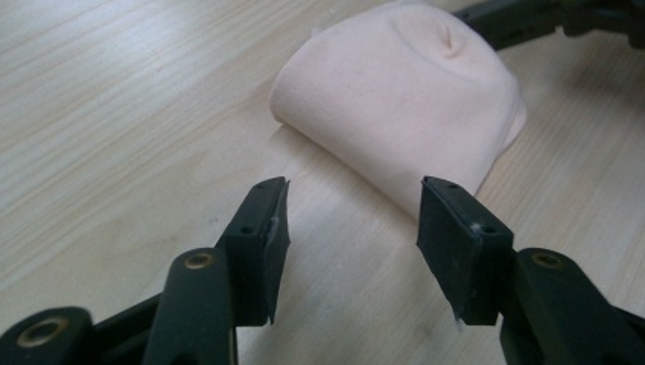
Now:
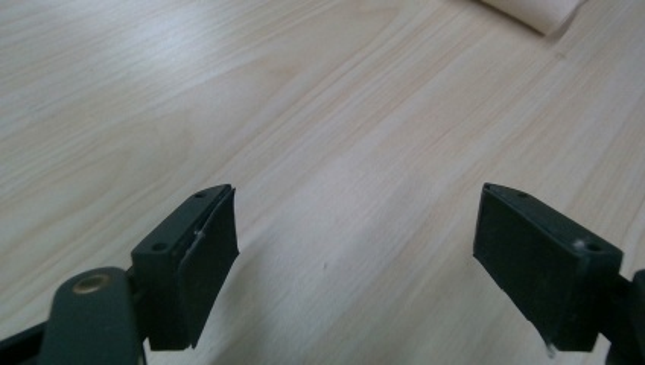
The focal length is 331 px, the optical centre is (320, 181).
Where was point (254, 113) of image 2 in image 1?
out of view
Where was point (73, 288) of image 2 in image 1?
on the gripper
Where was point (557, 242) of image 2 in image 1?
on the gripper
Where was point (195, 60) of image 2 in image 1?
out of view
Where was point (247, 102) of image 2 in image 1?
out of view
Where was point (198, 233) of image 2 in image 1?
on the gripper
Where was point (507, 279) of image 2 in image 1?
on the gripper
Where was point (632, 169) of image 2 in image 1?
out of view
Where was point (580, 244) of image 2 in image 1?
on the gripper
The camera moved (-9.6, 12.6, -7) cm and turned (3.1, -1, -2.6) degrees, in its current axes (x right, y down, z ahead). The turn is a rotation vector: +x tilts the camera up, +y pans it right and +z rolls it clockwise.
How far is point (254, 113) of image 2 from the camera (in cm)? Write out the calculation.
Same point in image 1: out of view, so can't triangulate
Depth by eye: about 15.0 cm
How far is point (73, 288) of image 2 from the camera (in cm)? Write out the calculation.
Same point in image 1: it moves with the camera, so can't triangulate
Depth by eye: about 6.0 cm
